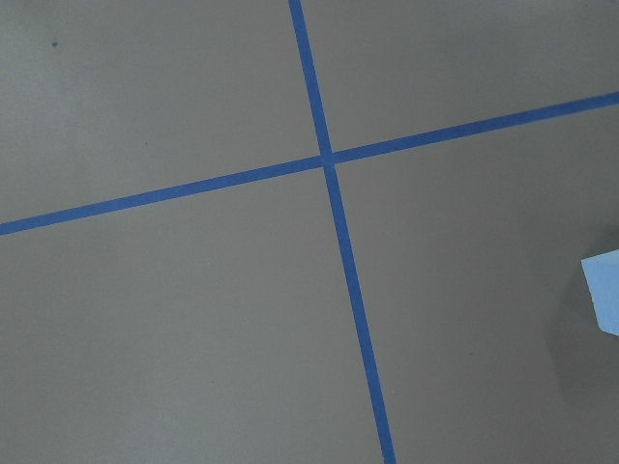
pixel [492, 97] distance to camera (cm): 38
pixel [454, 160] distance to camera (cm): 38
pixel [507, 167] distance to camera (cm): 37
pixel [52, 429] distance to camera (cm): 39
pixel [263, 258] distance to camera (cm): 39
